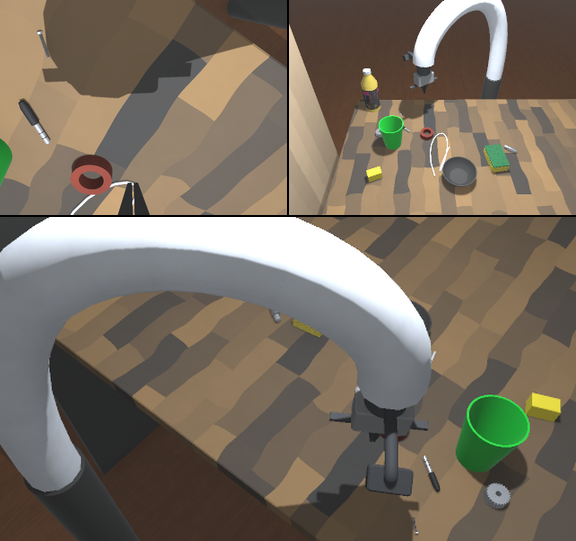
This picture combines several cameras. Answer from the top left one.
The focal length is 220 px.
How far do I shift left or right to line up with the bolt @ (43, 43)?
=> Left 8.5 centimetres.
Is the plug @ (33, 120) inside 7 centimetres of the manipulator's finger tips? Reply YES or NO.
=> NO.
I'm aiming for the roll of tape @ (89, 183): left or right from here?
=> Left.
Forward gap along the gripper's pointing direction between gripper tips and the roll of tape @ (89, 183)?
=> 12.0 centimetres.
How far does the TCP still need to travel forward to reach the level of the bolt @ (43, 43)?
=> 12.1 centimetres.
